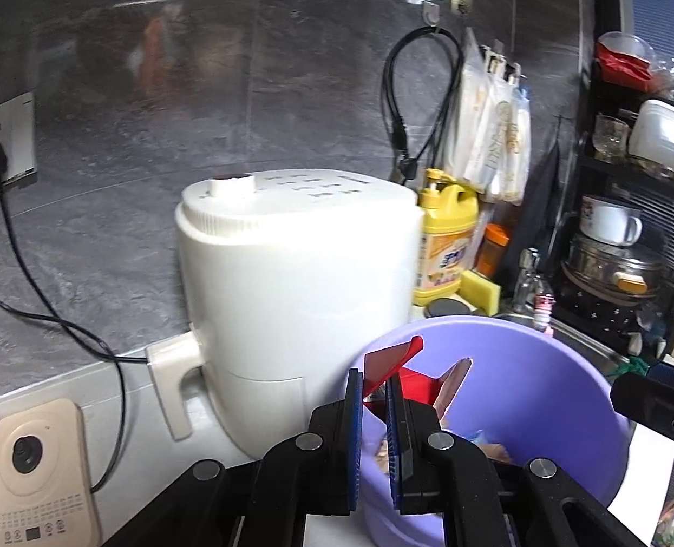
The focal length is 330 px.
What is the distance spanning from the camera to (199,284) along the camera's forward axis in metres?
0.228

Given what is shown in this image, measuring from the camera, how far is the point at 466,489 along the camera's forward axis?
2.19 inches

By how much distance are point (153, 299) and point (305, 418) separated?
0.254m

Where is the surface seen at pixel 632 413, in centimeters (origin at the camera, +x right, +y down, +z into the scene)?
(11.9, 5.5, 8.6)

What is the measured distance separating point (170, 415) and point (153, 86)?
0.345m

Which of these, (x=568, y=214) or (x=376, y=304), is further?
(x=568, y=214)

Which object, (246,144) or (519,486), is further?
(246,144)

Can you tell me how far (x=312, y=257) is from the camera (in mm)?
209

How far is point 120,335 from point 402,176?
1.612ft

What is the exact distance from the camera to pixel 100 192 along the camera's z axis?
29.3 cm

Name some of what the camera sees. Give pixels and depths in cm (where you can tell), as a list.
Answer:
- purple plastic basin [534,381]: 23.7 cm
- red wrapper [391,363]
- white appliance [295,294]: 21.5 cm

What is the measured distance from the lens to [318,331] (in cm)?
23.2

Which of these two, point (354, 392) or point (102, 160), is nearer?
point (354, 392)

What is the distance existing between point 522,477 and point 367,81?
1.636ft

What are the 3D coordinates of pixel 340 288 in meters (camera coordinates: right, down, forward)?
(0.003, 0.010, 0.229)

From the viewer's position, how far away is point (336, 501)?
0.209ft

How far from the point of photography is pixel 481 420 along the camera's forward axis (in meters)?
0.274

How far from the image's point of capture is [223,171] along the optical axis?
0.375 metres
